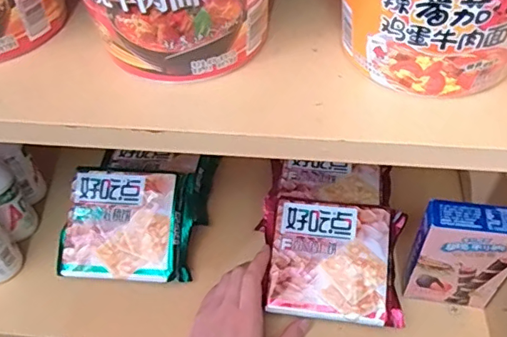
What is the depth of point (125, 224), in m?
0.548
